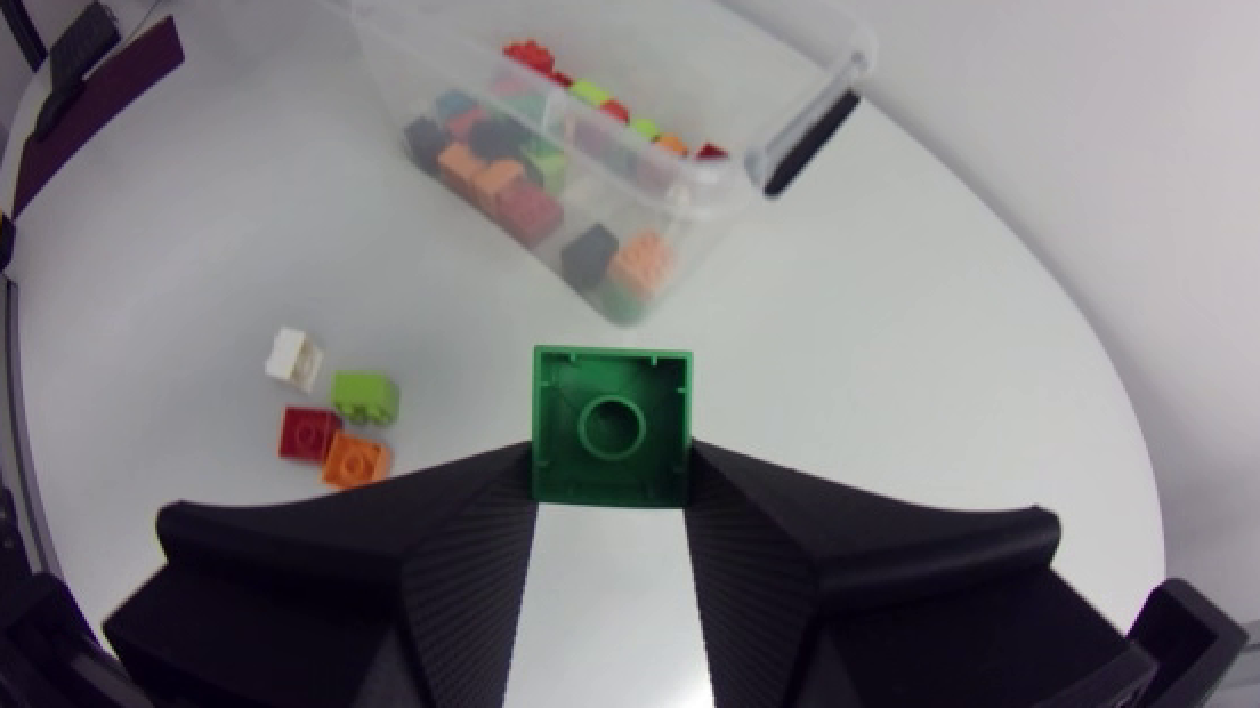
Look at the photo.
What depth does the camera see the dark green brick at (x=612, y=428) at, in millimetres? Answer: It's about 100 millimetres away.
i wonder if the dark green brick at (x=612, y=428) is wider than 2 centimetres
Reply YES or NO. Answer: YES
